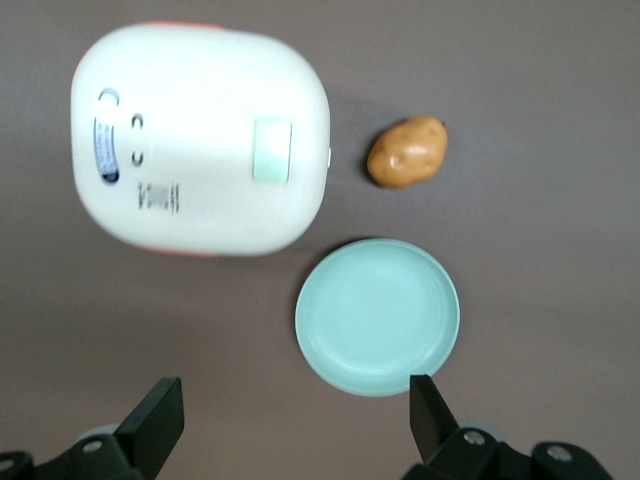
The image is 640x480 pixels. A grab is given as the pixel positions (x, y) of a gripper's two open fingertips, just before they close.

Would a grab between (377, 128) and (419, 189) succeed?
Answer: Yes

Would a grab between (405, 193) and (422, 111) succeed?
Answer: Yes

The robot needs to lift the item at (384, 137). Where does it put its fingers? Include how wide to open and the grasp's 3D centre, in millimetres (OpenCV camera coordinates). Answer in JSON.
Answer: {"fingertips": [[390, 118], [422, 189]], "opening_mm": 86, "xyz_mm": [91, -96, 426]}

